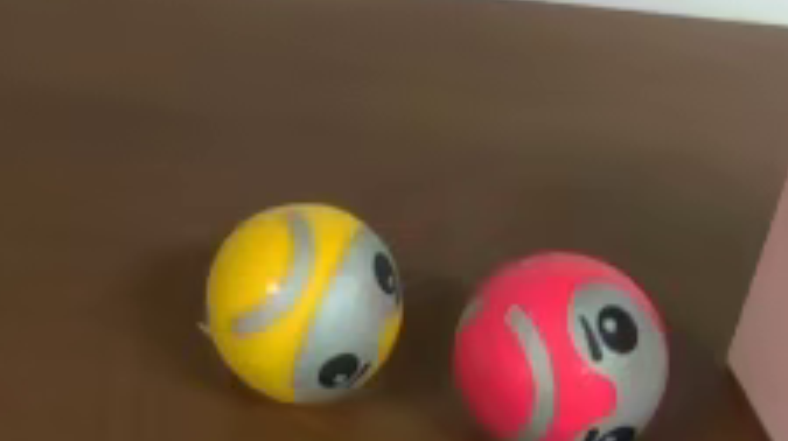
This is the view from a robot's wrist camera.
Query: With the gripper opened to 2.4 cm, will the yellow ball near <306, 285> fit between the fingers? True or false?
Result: False
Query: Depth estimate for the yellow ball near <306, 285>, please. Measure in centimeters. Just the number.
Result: 31.9
